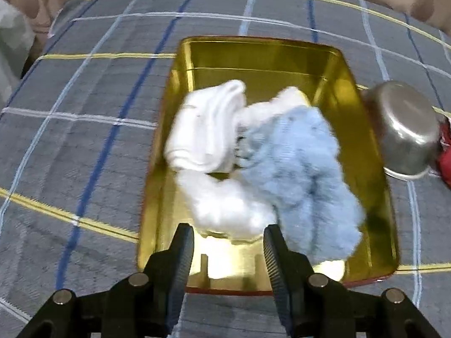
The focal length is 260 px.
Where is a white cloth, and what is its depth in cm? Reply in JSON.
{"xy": [202, 139], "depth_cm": 20.4}
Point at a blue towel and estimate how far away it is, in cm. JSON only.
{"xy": [287, 158], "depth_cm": 15.5}
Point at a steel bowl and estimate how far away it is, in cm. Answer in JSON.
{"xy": [404, 120], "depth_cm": 21.3}
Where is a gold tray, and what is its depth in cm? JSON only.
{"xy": [228, 266], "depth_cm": 18.7}
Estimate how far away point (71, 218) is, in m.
0.200
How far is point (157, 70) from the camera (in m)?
0.290
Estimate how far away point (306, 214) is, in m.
0.171
